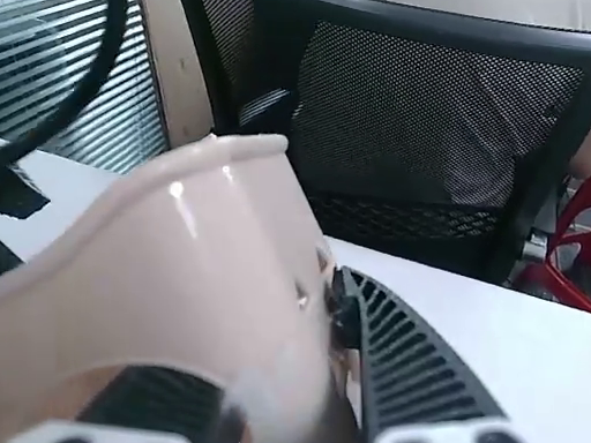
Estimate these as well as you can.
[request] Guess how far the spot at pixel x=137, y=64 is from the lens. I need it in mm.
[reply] I'd estimate 1002mm.
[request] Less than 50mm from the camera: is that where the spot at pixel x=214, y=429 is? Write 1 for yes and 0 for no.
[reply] 0
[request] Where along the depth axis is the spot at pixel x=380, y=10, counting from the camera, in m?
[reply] Its depth is about 0.50m.
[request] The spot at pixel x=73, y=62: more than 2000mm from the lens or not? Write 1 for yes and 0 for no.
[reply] 0
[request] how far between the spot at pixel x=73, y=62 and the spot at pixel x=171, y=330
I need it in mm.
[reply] About 885mm.
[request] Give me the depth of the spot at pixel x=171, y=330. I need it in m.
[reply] The camera is 0.11m from the spot at pixel x=171, y=330.
